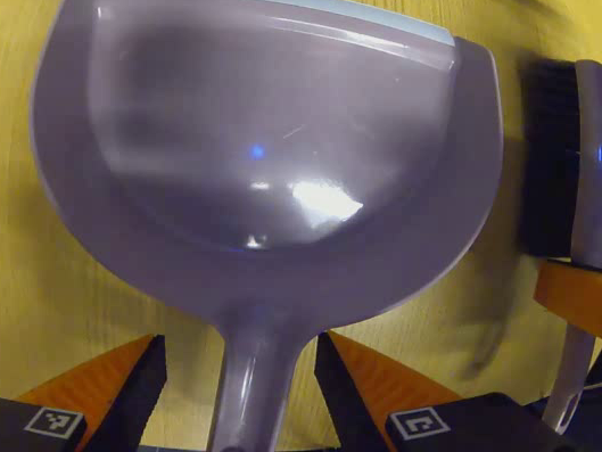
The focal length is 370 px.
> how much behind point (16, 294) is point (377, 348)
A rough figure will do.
5 centimetres
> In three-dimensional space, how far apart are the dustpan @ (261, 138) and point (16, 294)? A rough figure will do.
15 centimetres
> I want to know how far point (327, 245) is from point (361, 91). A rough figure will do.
8 centimetres
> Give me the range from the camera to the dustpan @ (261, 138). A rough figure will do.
15 centimetres
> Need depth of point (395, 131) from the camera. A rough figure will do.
15 centimetres
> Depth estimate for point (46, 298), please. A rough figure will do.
14 centimetres
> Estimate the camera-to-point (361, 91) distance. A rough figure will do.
15 centimetres
